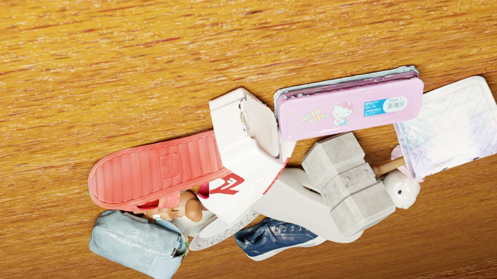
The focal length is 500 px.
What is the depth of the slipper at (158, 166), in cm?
76.0
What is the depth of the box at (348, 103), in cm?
72.1
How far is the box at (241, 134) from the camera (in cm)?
68.4
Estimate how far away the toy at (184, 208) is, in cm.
95.7
